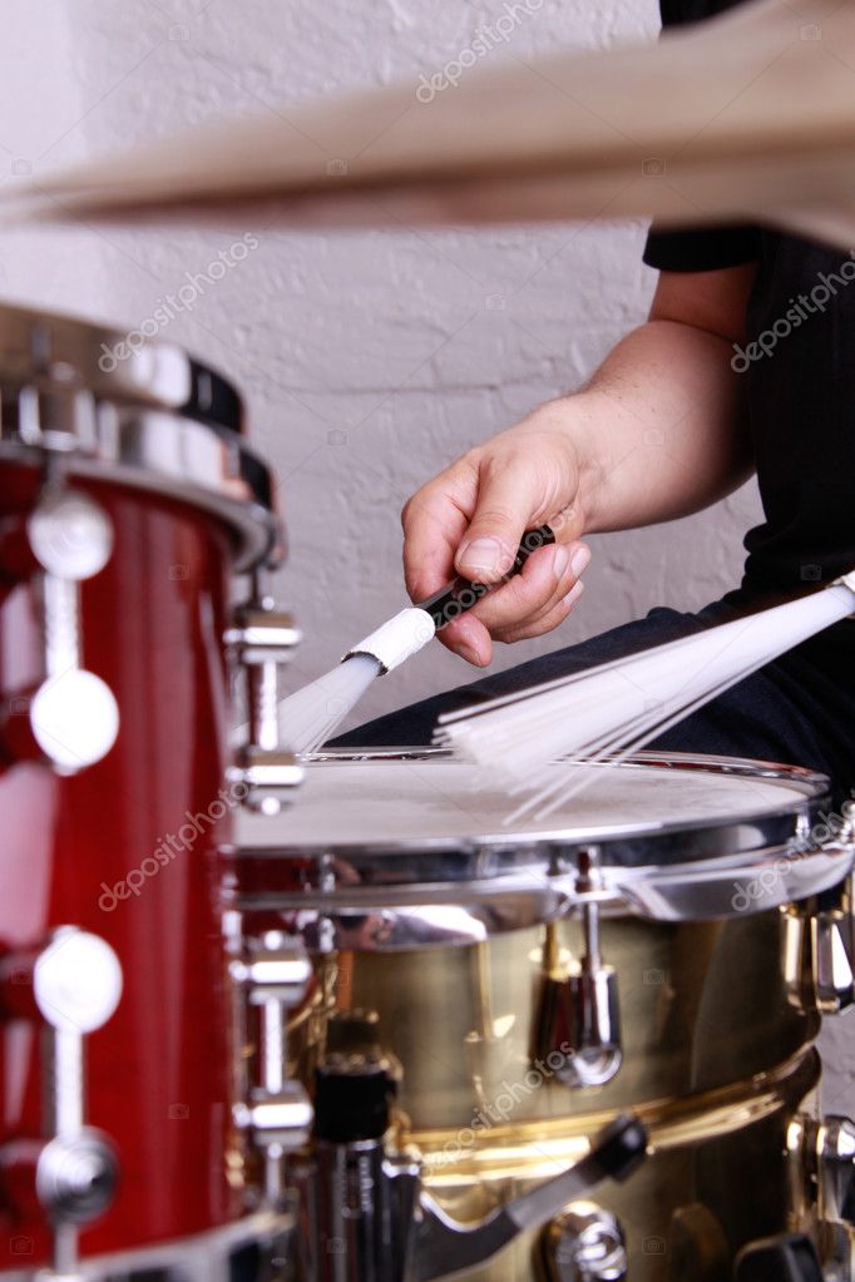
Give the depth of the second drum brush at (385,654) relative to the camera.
around 49.8 in
